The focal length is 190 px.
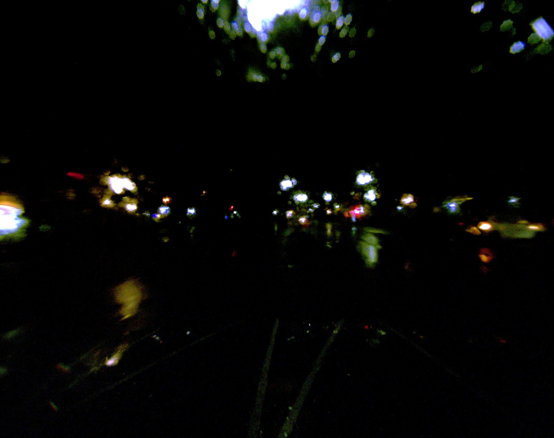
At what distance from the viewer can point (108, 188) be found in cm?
1455

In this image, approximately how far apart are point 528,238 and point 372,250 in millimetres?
9226

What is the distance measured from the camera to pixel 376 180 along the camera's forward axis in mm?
63487

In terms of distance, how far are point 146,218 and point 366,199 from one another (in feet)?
206

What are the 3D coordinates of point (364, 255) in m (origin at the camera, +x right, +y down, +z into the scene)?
(3.42, 1.38, 7.71)

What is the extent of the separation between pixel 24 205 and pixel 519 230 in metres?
22.6

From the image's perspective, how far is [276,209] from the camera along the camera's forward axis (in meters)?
75.7

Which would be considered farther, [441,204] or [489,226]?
[441,204]

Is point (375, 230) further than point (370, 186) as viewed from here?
No

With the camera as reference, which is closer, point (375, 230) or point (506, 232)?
point (506, 232)

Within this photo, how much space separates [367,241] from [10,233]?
1615 centimetres

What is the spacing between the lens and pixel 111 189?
13.6m

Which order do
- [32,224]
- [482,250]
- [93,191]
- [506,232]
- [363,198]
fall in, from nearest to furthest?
[32,224]
[482,250]
[506,232]
[93,191]
[363,198]

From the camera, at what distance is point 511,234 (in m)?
10.3

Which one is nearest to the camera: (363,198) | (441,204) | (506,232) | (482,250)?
(482,250)

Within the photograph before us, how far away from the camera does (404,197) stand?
597 inches

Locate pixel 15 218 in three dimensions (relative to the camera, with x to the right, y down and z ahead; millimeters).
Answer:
(-9787, -98, 7257)

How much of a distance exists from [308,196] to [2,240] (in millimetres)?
16018

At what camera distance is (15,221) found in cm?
726

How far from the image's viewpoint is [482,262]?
10.3 metres

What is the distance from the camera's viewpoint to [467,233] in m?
10.8

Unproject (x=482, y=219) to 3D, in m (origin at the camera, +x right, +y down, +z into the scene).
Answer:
(10.91, -0.08, 10.39)

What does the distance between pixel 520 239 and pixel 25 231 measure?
22.6 m
